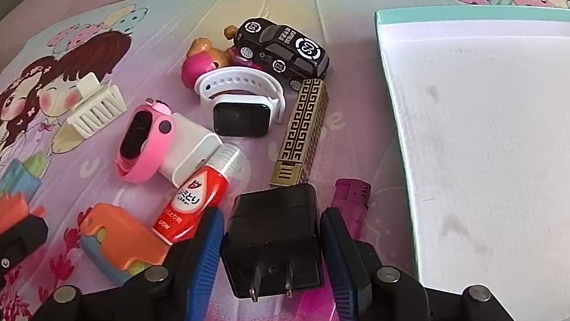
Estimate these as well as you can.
distance from camera to the black toy car located at x=292, y=56: 21.2 centimetres
the pink watch located at x=150, y=132 observed depth: 17.9 centimetres
approx. length of the black toy car located at x=292, y=56: 7.1 centimetres
